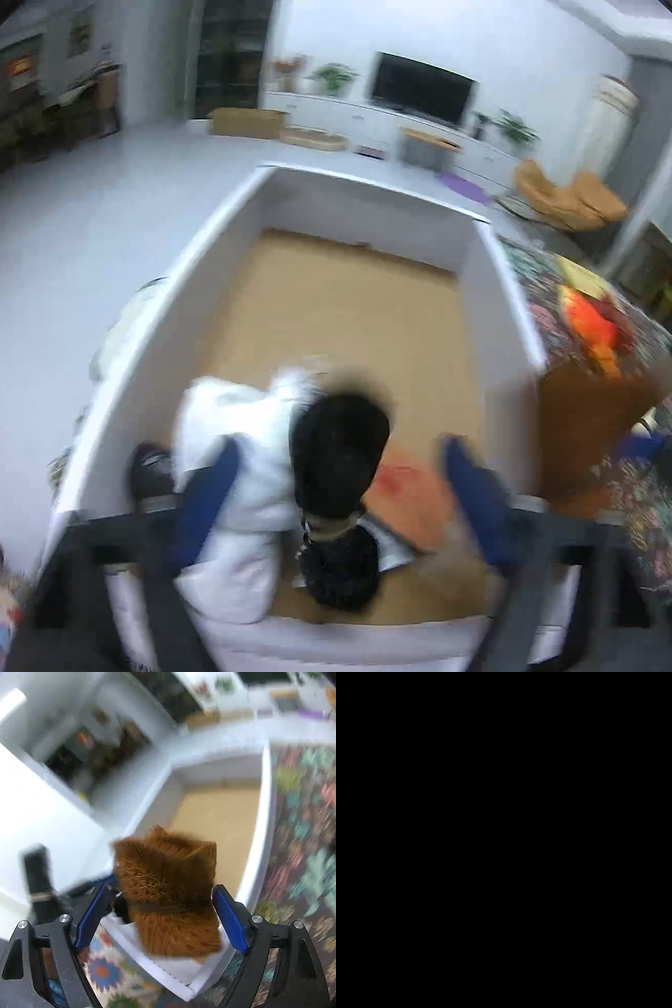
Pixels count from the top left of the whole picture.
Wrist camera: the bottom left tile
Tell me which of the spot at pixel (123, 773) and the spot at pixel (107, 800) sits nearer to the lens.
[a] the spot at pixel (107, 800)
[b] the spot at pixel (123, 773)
a
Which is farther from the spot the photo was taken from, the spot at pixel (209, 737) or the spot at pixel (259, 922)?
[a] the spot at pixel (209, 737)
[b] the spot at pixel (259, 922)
a
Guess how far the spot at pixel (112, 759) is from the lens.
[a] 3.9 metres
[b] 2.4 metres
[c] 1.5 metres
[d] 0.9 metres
a
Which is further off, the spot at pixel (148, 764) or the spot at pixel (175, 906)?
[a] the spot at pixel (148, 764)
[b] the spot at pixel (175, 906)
a
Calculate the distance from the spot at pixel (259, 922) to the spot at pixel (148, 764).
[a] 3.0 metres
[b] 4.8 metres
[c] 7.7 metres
a
